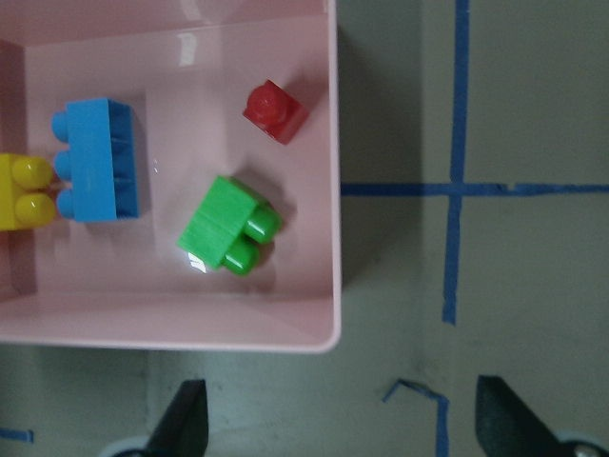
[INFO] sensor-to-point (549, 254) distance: 324 millimeters.
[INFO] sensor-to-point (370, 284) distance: 349 millimeters.
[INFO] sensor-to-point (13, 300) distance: 384 millimeters.
